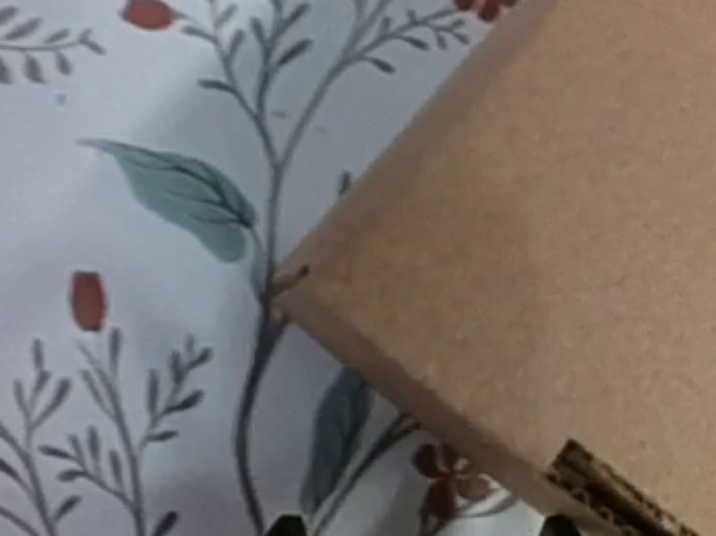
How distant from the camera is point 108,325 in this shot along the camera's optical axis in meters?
0.108

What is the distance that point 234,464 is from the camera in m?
0.110

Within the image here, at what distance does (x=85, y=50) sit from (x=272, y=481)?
7.8 centimetres

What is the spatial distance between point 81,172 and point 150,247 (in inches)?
0.66

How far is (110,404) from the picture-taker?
10.7cm

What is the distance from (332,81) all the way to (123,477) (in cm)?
7.4

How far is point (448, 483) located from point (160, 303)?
5.6 cm

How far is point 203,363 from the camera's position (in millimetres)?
111

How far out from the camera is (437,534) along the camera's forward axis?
0.115m

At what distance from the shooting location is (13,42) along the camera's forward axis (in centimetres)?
10.8

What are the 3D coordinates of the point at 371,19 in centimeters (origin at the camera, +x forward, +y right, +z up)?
(12.0, 0.2, 4.4)

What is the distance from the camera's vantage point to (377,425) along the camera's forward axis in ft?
0.377

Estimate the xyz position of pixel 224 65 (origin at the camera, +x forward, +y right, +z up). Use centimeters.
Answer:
(11.4, -2.3, 3.4)

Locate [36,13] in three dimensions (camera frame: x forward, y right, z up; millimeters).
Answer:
(109, -57, 42)

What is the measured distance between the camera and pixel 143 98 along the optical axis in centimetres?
11.2

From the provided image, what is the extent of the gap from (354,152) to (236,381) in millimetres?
43

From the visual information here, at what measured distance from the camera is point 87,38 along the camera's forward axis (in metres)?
0.110
